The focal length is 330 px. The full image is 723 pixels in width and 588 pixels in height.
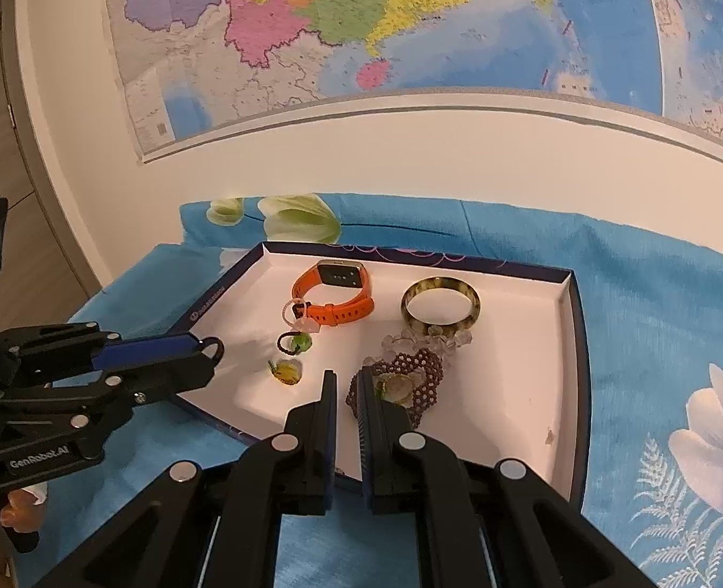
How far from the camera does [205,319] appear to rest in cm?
26.8

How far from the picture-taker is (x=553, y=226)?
26.0 cm

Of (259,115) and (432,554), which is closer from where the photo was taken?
(432,554)

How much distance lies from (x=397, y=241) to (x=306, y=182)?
0.458ft

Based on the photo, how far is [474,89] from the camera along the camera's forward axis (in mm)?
235

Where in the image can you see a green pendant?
(301, 342)

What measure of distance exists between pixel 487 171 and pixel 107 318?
467 millimetres

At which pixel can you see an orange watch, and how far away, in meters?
(342, 310), 0.245 meters

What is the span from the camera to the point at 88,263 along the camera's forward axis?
37.72 inches

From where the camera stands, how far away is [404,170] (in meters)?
0.32

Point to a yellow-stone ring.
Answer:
(287, 372)

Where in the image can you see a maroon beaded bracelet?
(422,365)

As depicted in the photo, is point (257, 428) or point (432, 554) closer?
point (432, 554)

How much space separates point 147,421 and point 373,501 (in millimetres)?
222

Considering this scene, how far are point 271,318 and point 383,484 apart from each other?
0.22m

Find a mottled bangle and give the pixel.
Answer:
[441,326]

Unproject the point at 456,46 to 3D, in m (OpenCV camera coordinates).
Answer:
(0.085, -0.215, 0.215)

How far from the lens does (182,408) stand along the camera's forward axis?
201 millimetres

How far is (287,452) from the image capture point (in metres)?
0.07

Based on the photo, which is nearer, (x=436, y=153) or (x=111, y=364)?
(x=111, y=364)

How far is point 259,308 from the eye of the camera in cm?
28.8

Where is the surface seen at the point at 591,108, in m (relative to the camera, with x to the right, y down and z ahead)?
(0.199, -0.158, 0.193)
